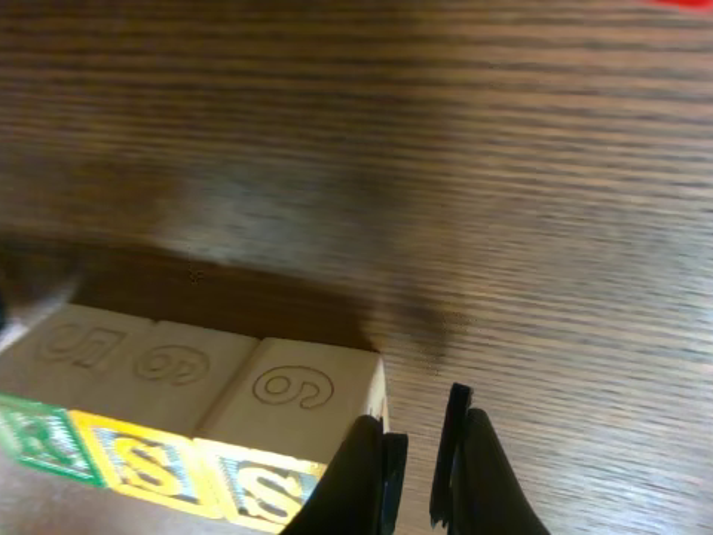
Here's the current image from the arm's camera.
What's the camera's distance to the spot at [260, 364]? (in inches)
Depth: 4.4 inches.
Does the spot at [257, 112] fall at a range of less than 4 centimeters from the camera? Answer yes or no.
no
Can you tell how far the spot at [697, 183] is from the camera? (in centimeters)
7.3 centimeters or so.
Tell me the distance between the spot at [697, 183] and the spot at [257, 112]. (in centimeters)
Somewhere around 7.7 centimeters.
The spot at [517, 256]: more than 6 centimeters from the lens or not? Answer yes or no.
yes
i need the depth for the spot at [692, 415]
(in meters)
Around 0.096 meters.
